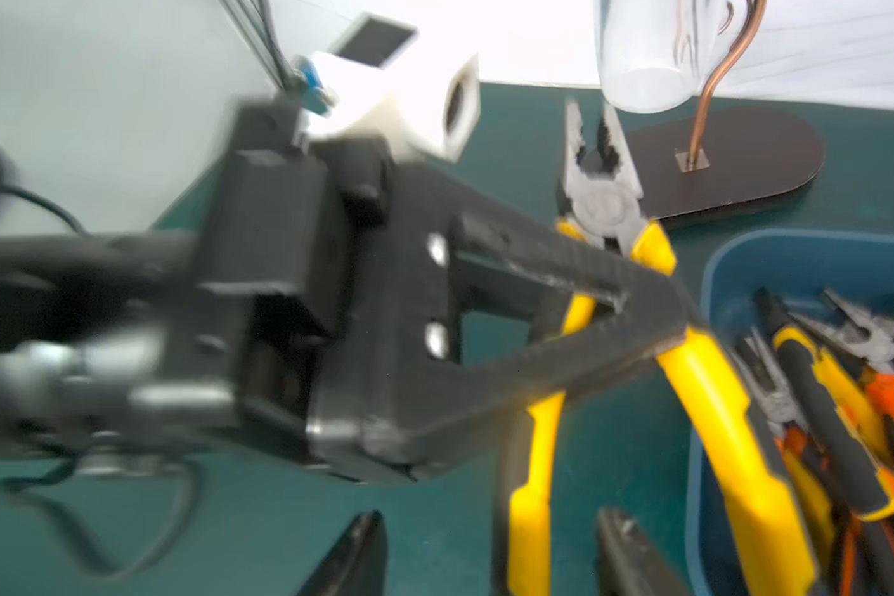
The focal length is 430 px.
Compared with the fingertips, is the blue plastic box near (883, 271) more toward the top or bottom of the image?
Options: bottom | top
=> top
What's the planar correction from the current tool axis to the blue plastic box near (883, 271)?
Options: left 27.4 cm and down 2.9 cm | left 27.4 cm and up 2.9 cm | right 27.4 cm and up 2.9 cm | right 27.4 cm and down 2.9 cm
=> right 27.4 cm and down 2.9 cm
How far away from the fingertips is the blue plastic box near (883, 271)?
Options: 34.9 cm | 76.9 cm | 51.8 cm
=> 34.9 cm
